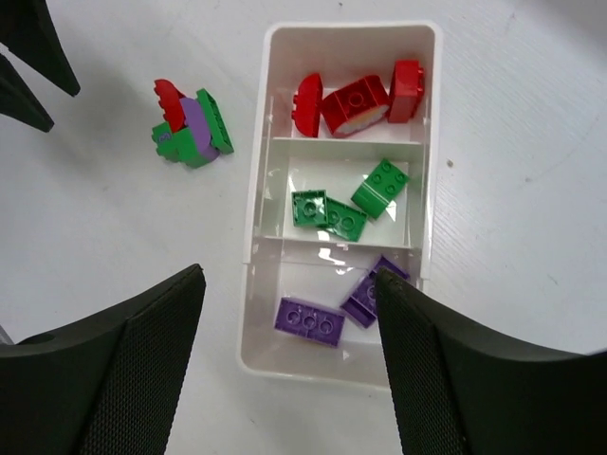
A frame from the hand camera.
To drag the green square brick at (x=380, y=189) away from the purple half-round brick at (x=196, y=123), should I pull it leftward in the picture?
No

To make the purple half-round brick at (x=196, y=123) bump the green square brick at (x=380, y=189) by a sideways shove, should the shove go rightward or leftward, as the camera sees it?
Rightward

